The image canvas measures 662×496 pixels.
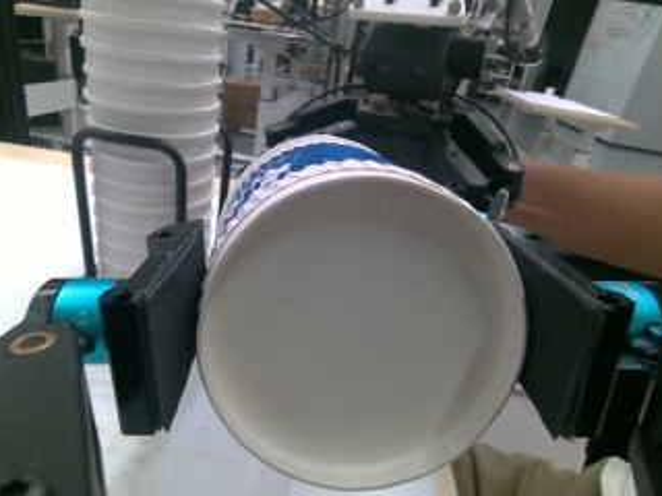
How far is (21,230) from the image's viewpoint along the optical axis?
0.378m

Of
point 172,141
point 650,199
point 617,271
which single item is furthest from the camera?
point 617,271

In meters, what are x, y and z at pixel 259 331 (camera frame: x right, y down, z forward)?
(-0.013, 0.015, 0.080)

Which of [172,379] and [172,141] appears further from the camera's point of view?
[172,141]

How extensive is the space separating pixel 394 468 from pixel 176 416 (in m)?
0.180

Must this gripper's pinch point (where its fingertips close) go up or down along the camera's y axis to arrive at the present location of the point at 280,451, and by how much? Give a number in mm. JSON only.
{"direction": "down", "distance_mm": 32}

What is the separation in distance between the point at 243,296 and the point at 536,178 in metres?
0.327

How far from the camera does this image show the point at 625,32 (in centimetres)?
460.8

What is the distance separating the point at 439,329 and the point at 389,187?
2.8 cm

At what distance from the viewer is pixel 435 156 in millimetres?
225

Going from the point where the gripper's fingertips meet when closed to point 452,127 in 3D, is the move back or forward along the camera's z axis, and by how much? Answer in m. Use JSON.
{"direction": "forward", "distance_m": 0.126}

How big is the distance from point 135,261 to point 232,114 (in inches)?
131.41

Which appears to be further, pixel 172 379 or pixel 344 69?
pixel 344 69

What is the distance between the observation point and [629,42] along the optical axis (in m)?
4.531

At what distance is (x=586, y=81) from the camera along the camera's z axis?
5073 mm

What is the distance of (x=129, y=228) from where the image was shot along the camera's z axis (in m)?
0.266

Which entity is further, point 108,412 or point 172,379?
point 108,412

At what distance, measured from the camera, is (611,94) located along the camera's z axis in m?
4.718

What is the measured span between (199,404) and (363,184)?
213 millimetres

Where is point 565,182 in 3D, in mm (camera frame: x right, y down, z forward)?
(178, -50, 351)

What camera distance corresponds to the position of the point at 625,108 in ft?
14.943

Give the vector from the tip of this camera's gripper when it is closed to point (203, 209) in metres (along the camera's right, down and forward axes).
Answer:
(-0.084, -0.032, 0.171)

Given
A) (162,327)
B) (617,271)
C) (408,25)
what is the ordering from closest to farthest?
(162,327), (408,25), (617,271)

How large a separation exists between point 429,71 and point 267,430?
18.7 cm

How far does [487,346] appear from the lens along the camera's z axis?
0.082 m

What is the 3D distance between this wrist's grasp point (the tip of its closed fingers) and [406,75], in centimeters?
14.6

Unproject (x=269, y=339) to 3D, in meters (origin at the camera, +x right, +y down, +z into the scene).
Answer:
(-0.011, 0.017, 0.080)
